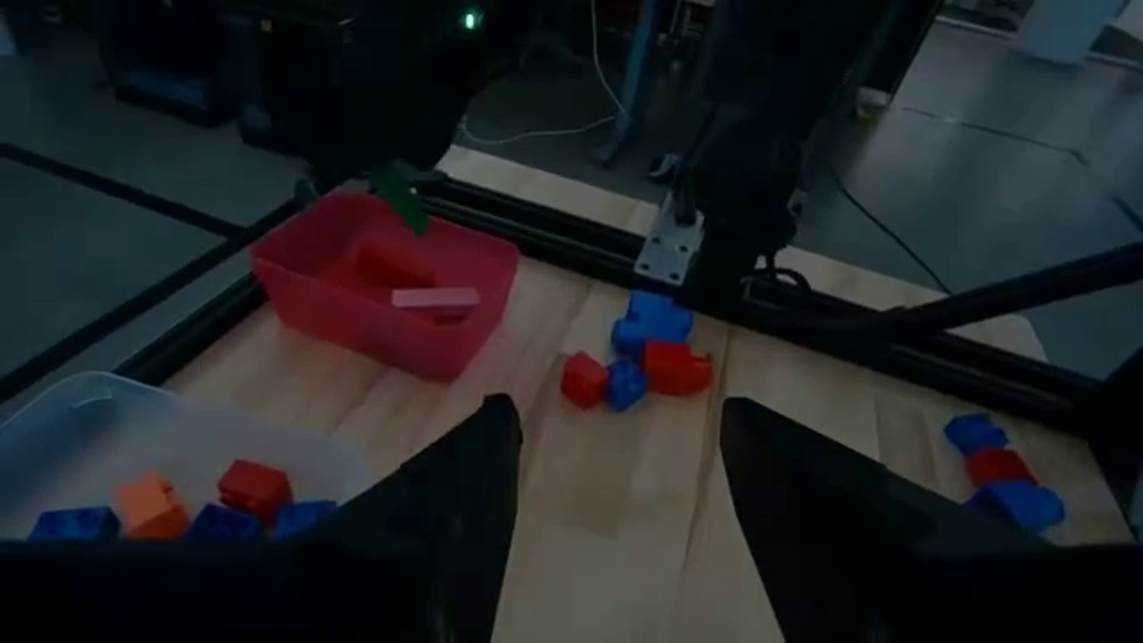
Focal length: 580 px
1. What's the biggest dimension of the red cube at (256, 492)?
~37 mm
2. Work out how far the red cube at (256, 492) is from the camera's viewpoint.
~328 mm
3. Measured side to side, is the red block at (584, 374) larger than 79 mm?
No
